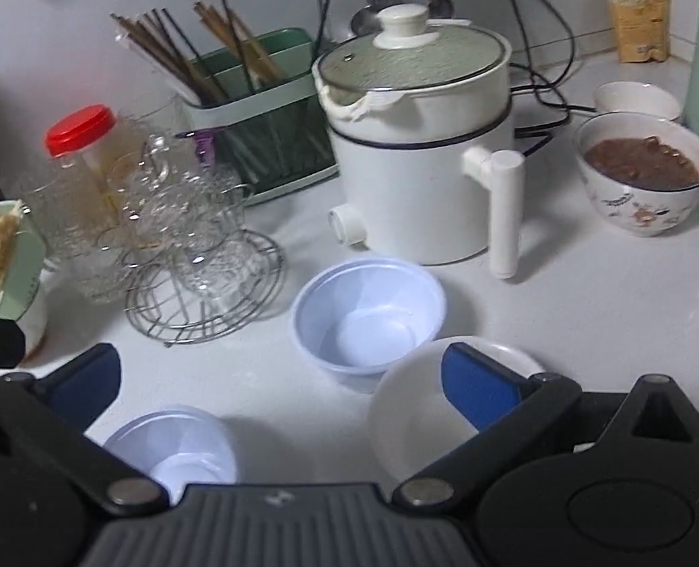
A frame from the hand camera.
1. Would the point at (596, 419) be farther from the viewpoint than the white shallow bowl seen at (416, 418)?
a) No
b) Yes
a)
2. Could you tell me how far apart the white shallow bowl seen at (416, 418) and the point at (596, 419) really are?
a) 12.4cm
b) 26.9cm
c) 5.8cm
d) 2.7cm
b)
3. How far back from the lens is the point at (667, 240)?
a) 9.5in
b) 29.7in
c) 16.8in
c)
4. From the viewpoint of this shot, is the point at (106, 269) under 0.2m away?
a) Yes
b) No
b)
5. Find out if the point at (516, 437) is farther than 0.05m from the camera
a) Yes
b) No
a)
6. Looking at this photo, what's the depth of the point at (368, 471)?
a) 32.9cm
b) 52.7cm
a)
